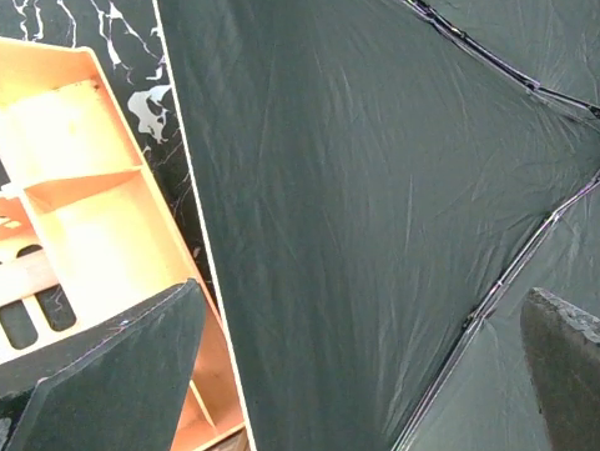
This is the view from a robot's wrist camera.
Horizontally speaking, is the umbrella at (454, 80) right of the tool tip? yes
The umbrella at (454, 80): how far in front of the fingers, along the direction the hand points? About 29.8 cm.
